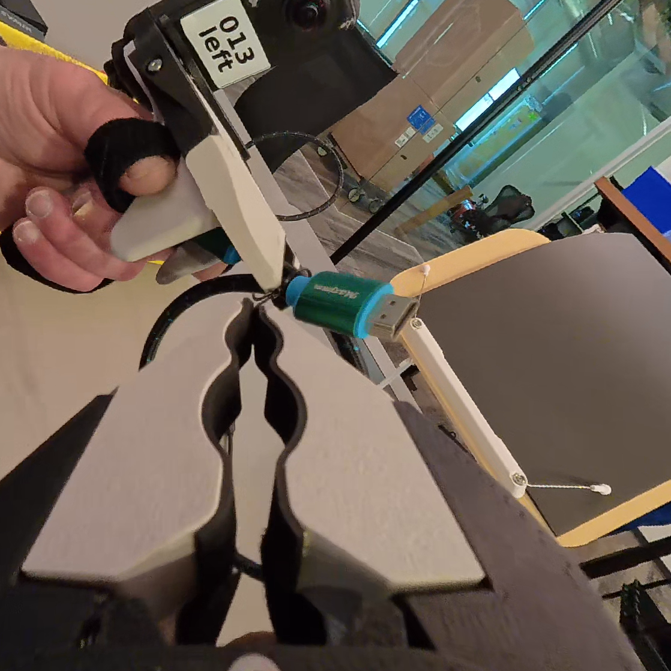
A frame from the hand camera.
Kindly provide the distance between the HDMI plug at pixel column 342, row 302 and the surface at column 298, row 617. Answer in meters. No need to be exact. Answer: 0.33 m
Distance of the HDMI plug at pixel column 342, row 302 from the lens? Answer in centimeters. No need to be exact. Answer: 14 cm
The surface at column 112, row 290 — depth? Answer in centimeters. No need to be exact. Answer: 49 cm
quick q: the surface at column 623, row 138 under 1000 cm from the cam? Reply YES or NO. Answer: YES
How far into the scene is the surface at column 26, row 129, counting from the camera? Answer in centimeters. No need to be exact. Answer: 19 cm
